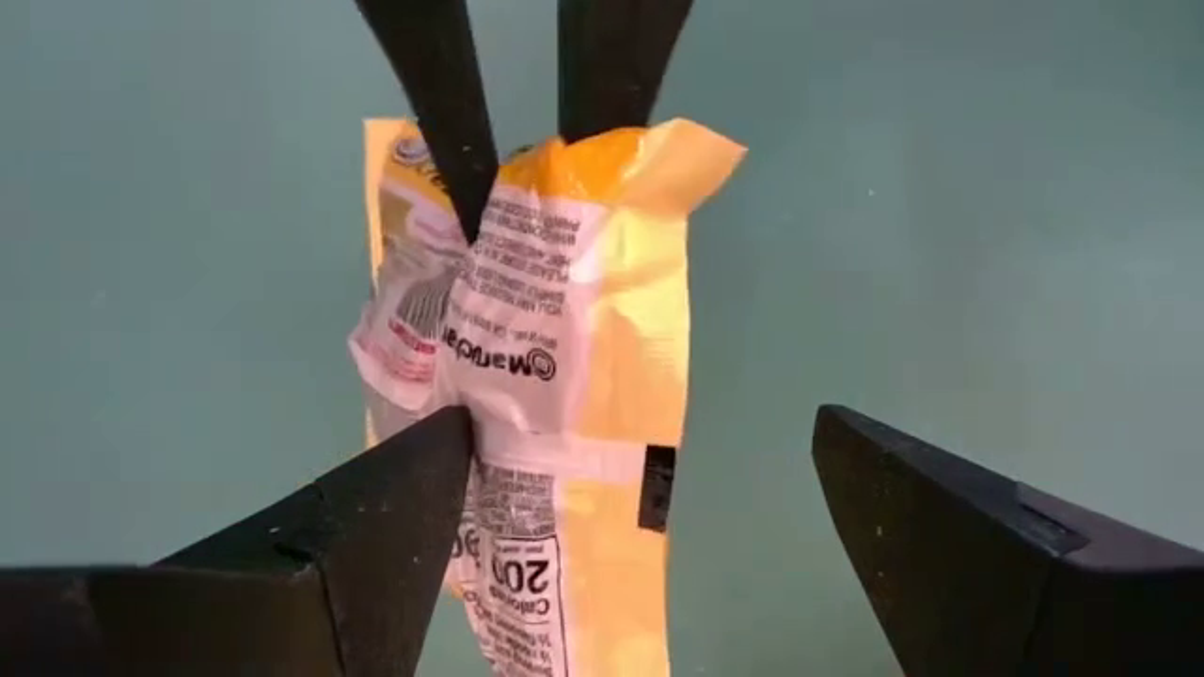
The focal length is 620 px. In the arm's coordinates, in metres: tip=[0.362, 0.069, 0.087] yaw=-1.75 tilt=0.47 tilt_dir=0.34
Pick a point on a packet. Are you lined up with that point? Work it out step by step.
Packet: at (567, 326)
Going straight down, the gripper lands at: (657, 443)
Gap right in the image ≈ -0.011 m
Gap up in the image ≈ 0.020 m
Image right, in the arm's axes = (cos(yaw), sin(yaw)) = (cos(-1.75), sin(-1.75)) = (-0.178, -0.984)
Image up, in the arm's axes = (-sin(yaw), cos(yaw)) = (0.984, -0.178)
Move = gap right × image right + gap up × image up = -0.011 × (-0.178, -0.984) + 0.020 × (0.984, -0.178) = (0.022, 0.007) m
Target = tip + move = (0.362, 0.069) + (0.022, 0.007) = (0.384, 0.076) m
Distance to move = √(0.022² + 0.007²) = 0.023 m
Lined up (within 0.02 m)? 0.023 ≥ 0.02, so no
